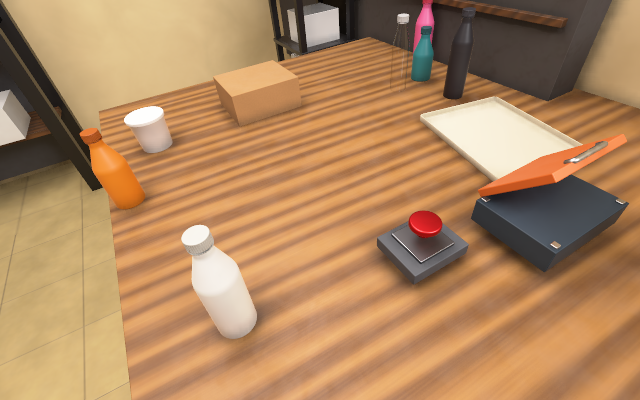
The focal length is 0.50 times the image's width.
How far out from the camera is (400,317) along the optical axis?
0.520m

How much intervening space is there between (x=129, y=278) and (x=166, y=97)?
33.58 inches

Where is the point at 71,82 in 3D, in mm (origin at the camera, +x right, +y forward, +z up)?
(-1651, 2191, 781)

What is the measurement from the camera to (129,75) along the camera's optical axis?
2.332 metres

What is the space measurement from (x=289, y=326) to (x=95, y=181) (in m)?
2.164

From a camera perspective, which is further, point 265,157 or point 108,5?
point 108,5

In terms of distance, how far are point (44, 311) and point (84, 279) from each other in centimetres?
19.3

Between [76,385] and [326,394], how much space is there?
1.301m

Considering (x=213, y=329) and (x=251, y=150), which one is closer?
(x=213, y=329)

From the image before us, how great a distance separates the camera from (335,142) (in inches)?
36.07

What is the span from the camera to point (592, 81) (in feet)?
3.244

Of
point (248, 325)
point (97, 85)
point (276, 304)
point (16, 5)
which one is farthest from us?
point (97, 85)

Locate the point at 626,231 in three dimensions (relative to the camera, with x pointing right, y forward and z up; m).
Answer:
(0.566, 0.609, -0.058)

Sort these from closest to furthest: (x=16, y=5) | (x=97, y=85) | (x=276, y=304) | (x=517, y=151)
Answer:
(x=276, y=304)
(x=517, y=151)
(x=16, y=5)
(x=97, y=85)

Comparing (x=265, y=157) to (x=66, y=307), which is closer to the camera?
(x=265, y=157)

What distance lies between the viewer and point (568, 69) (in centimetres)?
94.6

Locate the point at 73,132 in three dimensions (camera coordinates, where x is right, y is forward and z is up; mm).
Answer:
(-1672, 2237, 458)

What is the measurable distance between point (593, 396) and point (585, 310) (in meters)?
0.130

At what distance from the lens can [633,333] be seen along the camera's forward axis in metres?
0.474

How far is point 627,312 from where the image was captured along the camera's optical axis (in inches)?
19.56

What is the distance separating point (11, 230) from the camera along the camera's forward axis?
6.363 feet

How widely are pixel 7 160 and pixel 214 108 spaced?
2034 mm

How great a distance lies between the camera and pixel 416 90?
3.664ft
